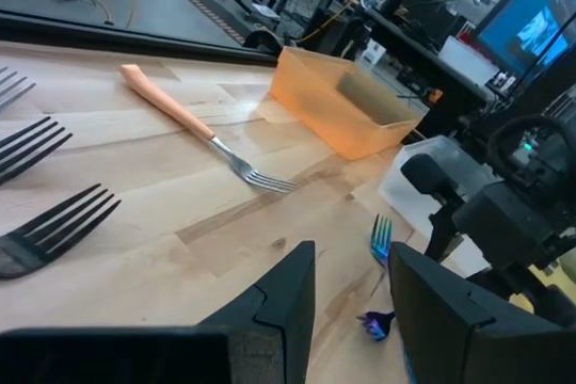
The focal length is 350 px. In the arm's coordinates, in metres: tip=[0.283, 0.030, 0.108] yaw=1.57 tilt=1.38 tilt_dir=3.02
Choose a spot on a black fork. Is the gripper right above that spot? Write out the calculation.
Black fork: pixel (4, 159)
Spot straight below the gripper: below the image
Offset right in the image ≈ -0.157 m
Offset up in the image ≈ 0.098 m
Image right, in the arm's axes = (cos(yaw), sin(yaw)) = (cos(1.57), sin(1.57)) = (0.001, 1.000)
Image up, in the arm's axes = (-sin(yaw), cos(yaw)) = (-1.000, 0.001)
Move = offset right × image right + offset up × image up = -0.157 × (0.001, 1.000) + 0.098 × (-1.000, 0.001) = (-0.098, -0.157) m
Goal = tip + move = (0.283, 0.030) + (-0.098, -0.157) = (0.185, -0.127) m
Distance to move = √((-0.098)² + (-0.157)²) = 0.185 m
Lined up (within 0.02 m)? 0.185 ≥ 0.02, so no
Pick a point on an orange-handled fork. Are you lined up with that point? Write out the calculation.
Orange-handled fork: pixel (138, 80)
Spot straight below the gripper: below the image
Offset right in the image ≈ -0.151 m
Offset up in the image ≈ 0.250 m
Image right, in the arm's axes = (cos(yaw), sin(yaw)) = (cos(1.57), sin(1.57)) = (0.001, 1.000)
Image up, in the arm's axes = (-sin(yaw), cos(yaw)) = (-1.000, 0.001)
Move = offset right × image right + offset up × image up = -0.151 × (0.001, 1.000) + 0.250 × (-1.000, 0.001) = (-0.250, -0.151) m
Goal = tip + move = (0.283, 0.030) + (-0.250, -0.151) = (0.033, -0.121) m
Distance to move = √((-0.250)² + (-0.151)²) = 0.292 m
Lined up (within 0.02 m)? 0.292 ≥ 0.02, so no
